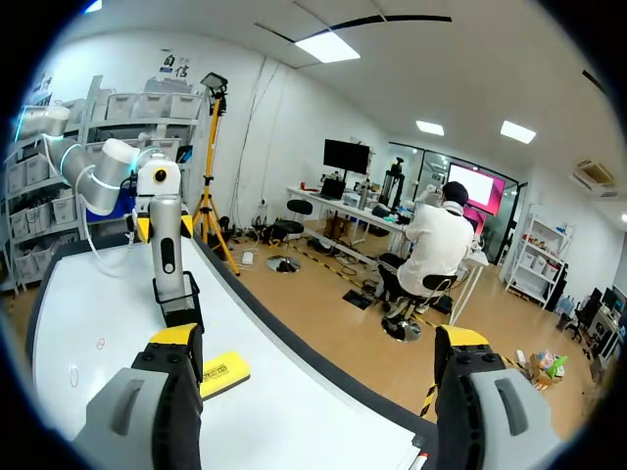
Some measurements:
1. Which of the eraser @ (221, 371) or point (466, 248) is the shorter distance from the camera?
eraser @ (221, 371)
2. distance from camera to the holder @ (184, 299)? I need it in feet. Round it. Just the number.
1
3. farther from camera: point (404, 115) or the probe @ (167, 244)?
point (404, 115)
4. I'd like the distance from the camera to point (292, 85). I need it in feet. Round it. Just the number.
8
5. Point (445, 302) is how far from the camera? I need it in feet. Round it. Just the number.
6
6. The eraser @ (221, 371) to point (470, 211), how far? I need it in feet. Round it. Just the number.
7
